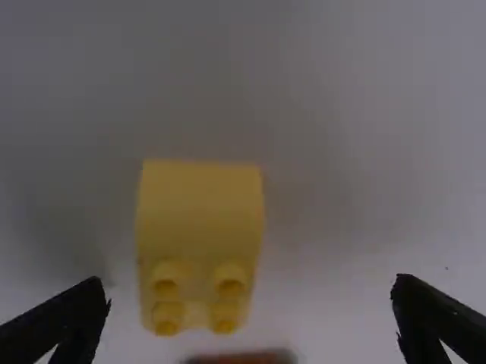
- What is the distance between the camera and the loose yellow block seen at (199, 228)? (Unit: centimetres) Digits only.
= 7.0
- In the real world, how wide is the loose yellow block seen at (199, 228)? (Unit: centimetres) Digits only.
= 3.0
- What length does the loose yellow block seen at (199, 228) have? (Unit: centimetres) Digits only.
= 5.0
